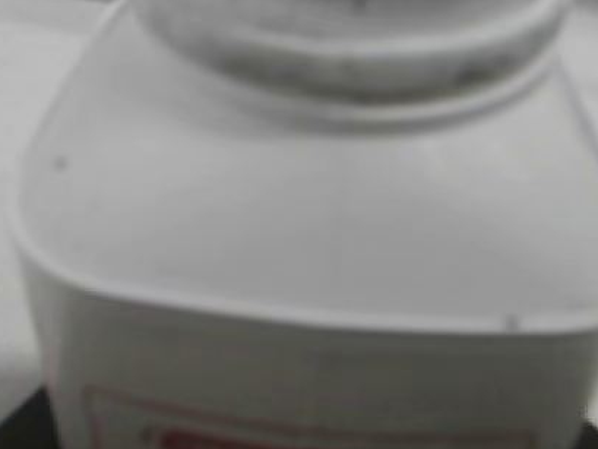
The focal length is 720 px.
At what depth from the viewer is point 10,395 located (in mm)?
140

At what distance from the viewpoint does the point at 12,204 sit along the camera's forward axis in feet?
0.566

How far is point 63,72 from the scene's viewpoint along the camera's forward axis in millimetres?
220

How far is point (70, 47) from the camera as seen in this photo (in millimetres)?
232

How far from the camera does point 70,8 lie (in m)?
0.250

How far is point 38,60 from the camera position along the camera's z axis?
223 mm

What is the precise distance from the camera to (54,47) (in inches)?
9.07
